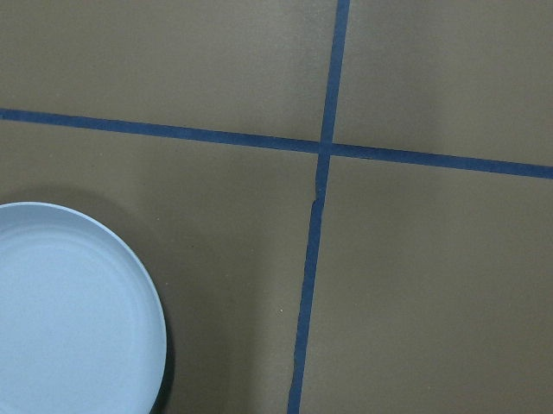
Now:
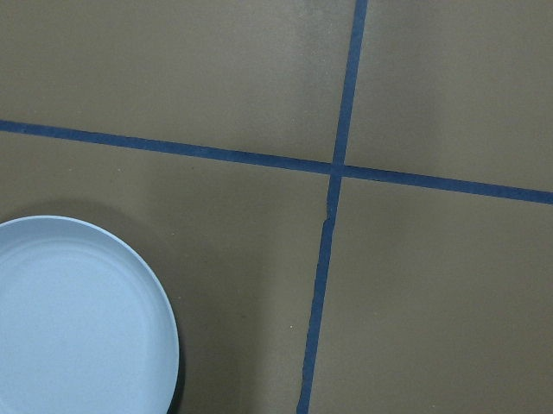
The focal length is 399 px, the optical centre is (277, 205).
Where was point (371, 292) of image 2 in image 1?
[363, 274]
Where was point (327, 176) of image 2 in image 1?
[315, 155]
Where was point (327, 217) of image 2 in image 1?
[315, 198]
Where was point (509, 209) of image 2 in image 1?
[502, 185]
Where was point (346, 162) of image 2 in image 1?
[334, 140]
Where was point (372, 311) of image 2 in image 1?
[364, 293]
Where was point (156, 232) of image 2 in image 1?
[141, 217]
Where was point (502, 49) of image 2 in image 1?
[493, 20]
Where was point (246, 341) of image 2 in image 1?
[236, 326]
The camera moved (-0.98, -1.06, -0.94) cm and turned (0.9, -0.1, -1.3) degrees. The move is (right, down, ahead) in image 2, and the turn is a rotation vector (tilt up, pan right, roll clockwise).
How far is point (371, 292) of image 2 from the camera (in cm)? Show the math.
Match in image 1: (363, 274)
Lens distortion: small
With the camera's turn undone = (363, 274) rotated by (-0.9, 0.1, 1.3) degrees = (362, 282)
Shift in y = 282 - 292 = -10 px
Pixels from centre = 282 - 205 = 77 px
Depth = (focal length · move down - pixels from centre · move ahead) / shift = (399 · (-1.06) - 77 · (-0.94)) / (-10) = (-422.94 - (-72.38)) / (-10) = -350.56 / (-10) = 35.1 cm
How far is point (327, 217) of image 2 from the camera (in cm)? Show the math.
Match in image 1: (315, 198)
Lens distortion: small
With the camera's turn undone = (315, 198) rotated by (-0.9, 0.1, 1.3) degrees = (316, 205)
Shift in y = 205 - 217 = -12 px
Pixels from centre = 205 - 205 = 0 px
Depth = (focal length · move down - pixels from centre · move ahead) / shift = (399 · (-1.06) - 0 · (-0.94)) / (-12) = (-422.94 - 0) / (-12) = -422.94 / (-12) = 35.2 cm
